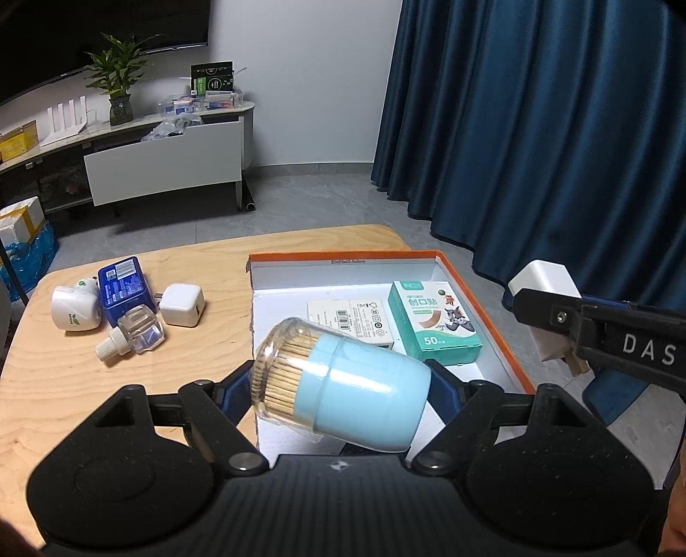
Quick check: how far is the small white charger cube located at (184, 304) from the blue box located at (124, 289)? Answer in a sentence.
The 3D distance between the small white charger cube located at (184, 304) and the blue box located at (124, 289) comes to 7.8 cm.
Checking: how far is the small white charger cube located at (184, 304) from my camera right now? Answer in a sentence.
From where the picture was taken, the small white charger cube located at (184, 304) is about 29.1 cm away.
Depth of the wooden table located at (86, 377) from the viewer? Answer in a sentence.
The range from the camera to the wooden table located at (86, 377) is 23.3 cm.
Quick check: how far is the TV cabinet located at (163, 158) from the orange-rimmed white box located at (380, 288)? Answer in a sentence.
The actual distance between the TV cabinet located at (163, 158) and the orange-rimmed white box located at (380, 288) is close to 95.8 cm.
Given the toothpick jar located at (343, 387) and the green plaster carton located at (433, 319), return the one closer to the camera. Answer in a sentence.
Depth-wise, of the toothpick jar located at (343, 387) and the green plaster carton located at (433, 319), the nearer is the toothpick jar.
